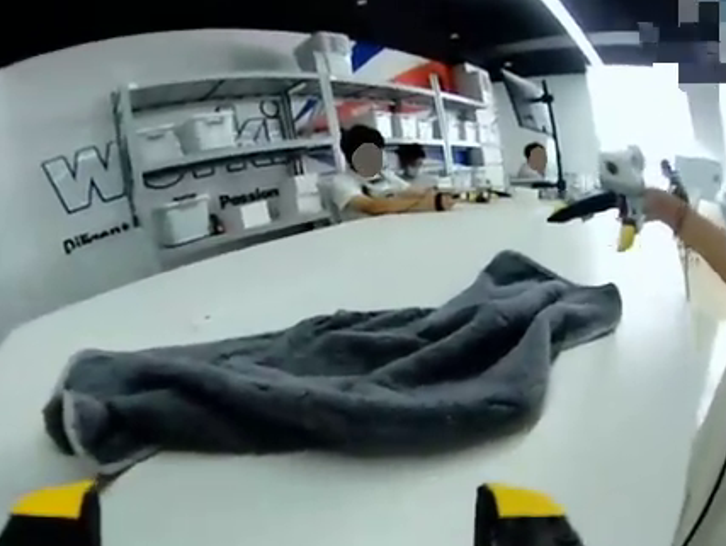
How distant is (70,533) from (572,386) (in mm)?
329

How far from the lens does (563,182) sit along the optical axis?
1.940 m

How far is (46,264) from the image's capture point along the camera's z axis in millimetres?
1815

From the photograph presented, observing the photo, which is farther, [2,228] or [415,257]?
[2,228]

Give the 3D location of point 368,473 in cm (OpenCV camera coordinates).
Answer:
(0.7, 12.3, 19.8)

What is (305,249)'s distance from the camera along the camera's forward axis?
96.7 cm

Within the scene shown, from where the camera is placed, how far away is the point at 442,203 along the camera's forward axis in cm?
153.0

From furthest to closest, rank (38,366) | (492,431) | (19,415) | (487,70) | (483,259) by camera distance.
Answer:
(487,70), (483,259), (38,366), (19,415), (492,431)

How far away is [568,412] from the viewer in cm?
22.7

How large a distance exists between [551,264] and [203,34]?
11.071 ft

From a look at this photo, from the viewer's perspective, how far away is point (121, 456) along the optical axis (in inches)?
7.81

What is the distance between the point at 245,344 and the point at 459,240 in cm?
62.7

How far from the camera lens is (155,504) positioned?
16.8 cm

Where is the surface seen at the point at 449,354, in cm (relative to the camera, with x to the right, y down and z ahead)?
(7.2, 6.4, 28.3)

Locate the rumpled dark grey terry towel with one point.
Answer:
(339,375)

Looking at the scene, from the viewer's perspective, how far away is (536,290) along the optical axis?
414mm

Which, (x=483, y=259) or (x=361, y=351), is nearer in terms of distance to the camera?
(x=361, y=351)

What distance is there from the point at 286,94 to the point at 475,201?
2350 millimetres
